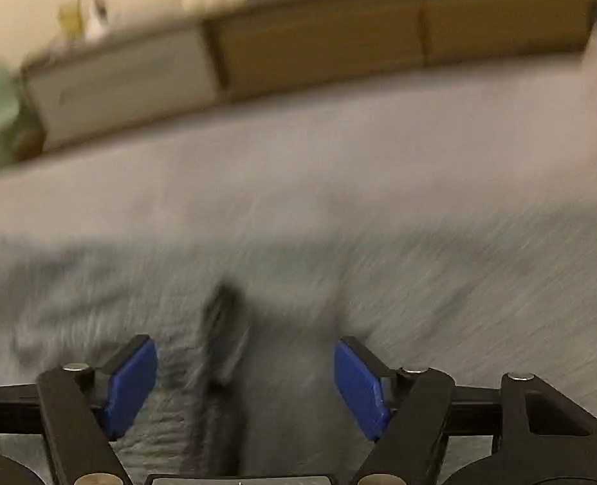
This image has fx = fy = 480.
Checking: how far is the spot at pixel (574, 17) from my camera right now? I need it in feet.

The spot at pixel (574, 17) sits about 3.7 feet away.

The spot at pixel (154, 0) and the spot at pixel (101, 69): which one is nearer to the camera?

Closer: the spot at pixel (101, 69)

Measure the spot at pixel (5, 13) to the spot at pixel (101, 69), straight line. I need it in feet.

They're about 2.2 feet apart.

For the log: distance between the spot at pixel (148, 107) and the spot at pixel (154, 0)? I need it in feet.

Looks like 1.6 feet.

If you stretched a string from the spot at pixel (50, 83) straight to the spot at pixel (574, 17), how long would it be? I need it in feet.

About 5.1 feet apart.

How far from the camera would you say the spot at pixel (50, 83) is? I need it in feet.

Estimated at 4.1 feet.

